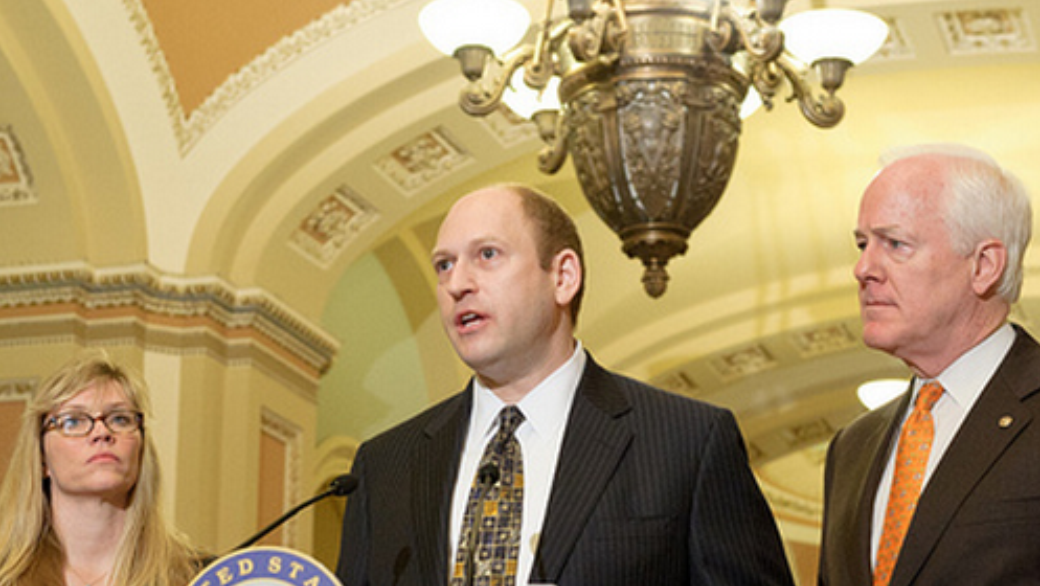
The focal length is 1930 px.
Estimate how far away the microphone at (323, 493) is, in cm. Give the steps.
Edges: (232, 548), (359, 482)
Physical size across the line of sight ≈ 17.8 cm
Apparent size = √((359 - 232)² + (548 - 482)²) = 143 px
Distance from the camera = focal length × physical size / apparent size = 1930 × 17.8 / 143 = 240.2 cm
